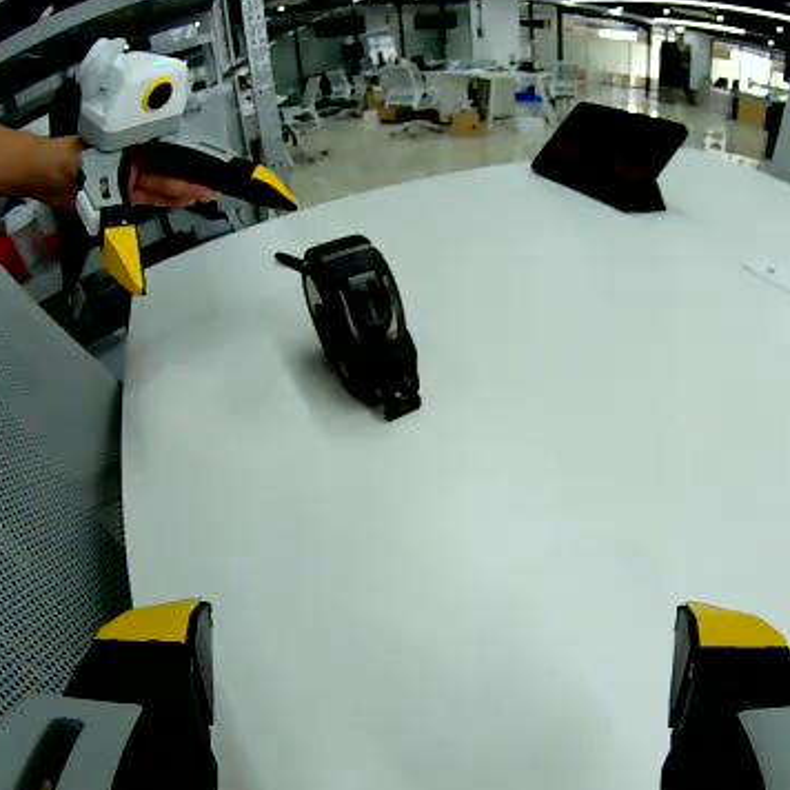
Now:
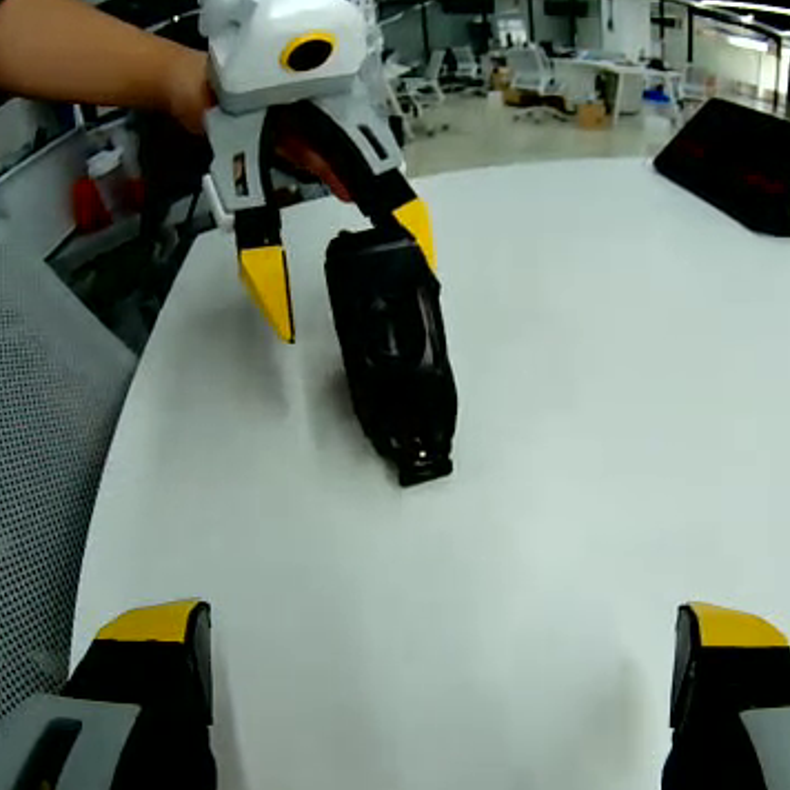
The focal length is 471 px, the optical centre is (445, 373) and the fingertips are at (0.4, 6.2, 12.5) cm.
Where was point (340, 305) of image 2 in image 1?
[318, 296]
